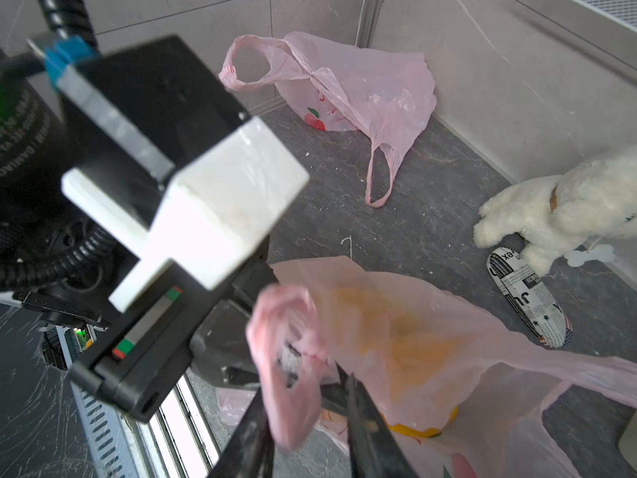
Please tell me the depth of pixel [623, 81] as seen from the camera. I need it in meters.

about 0.418 m

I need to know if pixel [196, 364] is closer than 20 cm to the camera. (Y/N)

Y

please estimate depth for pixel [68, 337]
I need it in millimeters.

about 383 mm

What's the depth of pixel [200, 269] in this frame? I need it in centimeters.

about 6.3 cm

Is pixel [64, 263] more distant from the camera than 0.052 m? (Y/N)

Y

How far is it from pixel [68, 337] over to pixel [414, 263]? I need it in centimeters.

about 55.0 cm

